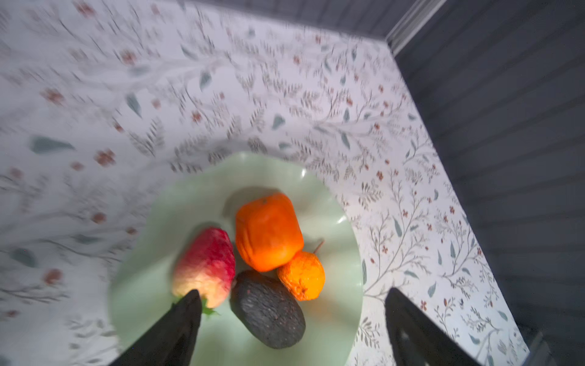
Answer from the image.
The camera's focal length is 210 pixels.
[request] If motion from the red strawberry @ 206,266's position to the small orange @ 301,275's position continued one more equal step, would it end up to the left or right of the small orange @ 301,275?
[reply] right
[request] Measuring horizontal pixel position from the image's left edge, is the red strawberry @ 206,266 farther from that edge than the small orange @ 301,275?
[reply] no
